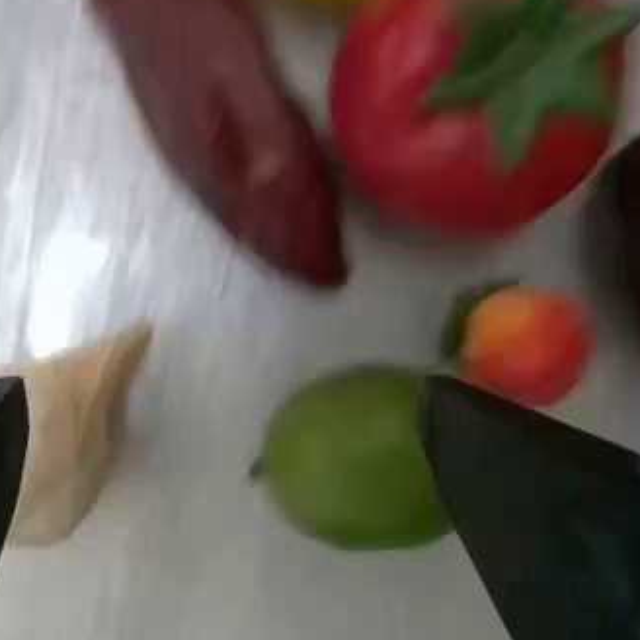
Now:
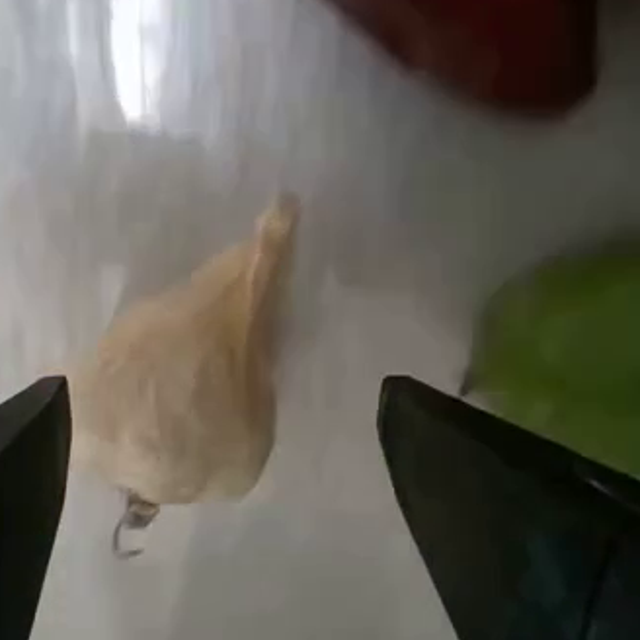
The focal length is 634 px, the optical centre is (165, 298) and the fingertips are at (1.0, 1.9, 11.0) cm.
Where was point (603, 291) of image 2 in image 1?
[343, 398]
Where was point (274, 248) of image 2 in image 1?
[124, 347]
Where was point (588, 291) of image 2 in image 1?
[334, 398]
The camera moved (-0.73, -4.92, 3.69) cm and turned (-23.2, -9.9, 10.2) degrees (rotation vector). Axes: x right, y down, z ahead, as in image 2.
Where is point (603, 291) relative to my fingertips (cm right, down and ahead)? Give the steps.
Match in image 1: (343, 398)
Lens distortion: small
With the camera's turn undone = (343, 398) rotated by (23.2, 9.9, -10.2) degrees = (469, 88)
Shift in y = 88 - 291 = -203 px
Pixels from centre = 88 - 298 = -210 px
Depth = (focal length · move down - pixels from centre · move ahead) / shift = (634 · (-4.92) - (-210) · 3.69) / (-203) = (-3119.28 - (-774.9)) / (-203) = -2344.38 / (-203) = 11.5 cm
Right of the camera = (x - centre x) · depth / focal length = (603 - 165) · 11.5 / 634 = 7.9 cm
Down from the camera = (y - centre y) · depth / focal length = (291 - 298) · 11.5 / 634 = -0.1 cm
From the fingertips = (right, down, depth) - fingertips = (7.9, -0.1, 11.5) - (1.0, 1.9, 11.0) = (6.9, -2.0, 0.5) cm
Between the fingers? no
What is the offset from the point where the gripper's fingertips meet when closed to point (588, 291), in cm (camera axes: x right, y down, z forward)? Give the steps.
Match in image 1: (334, 398)
Lens distortion: small
With the camera's turn undone = (334, 398) rotated by (23.2, 9.9, -10.2) degrees = (459, 90)
Shift in y = 90 - 291 = -201 px
Pixels from centre = 90 - 298 = -208 px
Depth = (focal length · move down - pixels from centre · move ahead) / shift = (634 · (-4.92) - (-208) · 3.69) / (-201) = (-3119.28 - (-767.52)) / (-201) = -2351.76 / (-201) = 11.7 cm
Right of the camera = (x - centre x) · depth / focal length = (588 - 165) · 11.7 / 634 = 7.8 cm
Down from the camera = (y - centre y) · depth / focal length = (291 - 298) · 11.7 / 634 = -0.1 cm
From the fingertips = (right, down, depth) - fingertips = (7.8, -0.1, 11.7) - (1.0, 1.9, 11.0) = (6.8, -2.0, 0.7) cm
Between the fingers? no
